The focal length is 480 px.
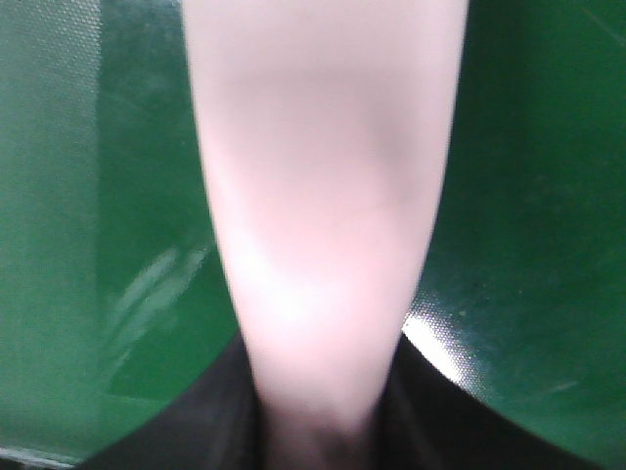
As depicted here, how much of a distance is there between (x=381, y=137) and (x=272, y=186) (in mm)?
19

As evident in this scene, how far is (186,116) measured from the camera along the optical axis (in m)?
0.150

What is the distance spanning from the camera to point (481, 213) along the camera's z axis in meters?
0.154

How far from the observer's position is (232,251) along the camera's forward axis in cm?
8.5

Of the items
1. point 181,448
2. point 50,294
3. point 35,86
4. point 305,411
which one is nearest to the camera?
point 181,448

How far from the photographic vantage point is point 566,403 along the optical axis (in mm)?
183

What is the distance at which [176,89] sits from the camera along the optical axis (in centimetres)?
14.8

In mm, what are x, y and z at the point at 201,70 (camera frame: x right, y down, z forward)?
(-18, -24, 78)

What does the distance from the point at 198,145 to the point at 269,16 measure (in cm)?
8.9

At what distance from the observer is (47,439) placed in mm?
214

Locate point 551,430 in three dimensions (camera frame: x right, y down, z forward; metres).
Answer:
(0.092, 0.083, 0.190)

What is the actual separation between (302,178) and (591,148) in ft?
0.346

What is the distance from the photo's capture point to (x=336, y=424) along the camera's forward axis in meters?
0.086

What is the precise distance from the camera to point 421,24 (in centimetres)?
7.5

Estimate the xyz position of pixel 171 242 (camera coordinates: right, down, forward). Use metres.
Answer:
(-0.050, 0.009, 0.170)

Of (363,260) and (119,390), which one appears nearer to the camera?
(363,260)

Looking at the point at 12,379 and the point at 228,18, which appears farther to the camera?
the point at 12,379

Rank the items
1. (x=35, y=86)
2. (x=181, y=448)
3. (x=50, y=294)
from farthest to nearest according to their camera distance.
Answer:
(x=50, y=294), (x=35, y=86), (x=181, y=448)

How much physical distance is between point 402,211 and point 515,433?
0.037 metres

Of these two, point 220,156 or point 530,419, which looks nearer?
point 220,156

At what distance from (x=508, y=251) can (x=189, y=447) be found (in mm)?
124

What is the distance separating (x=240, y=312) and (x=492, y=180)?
3.77 inches

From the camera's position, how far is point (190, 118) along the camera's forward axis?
0.150 m
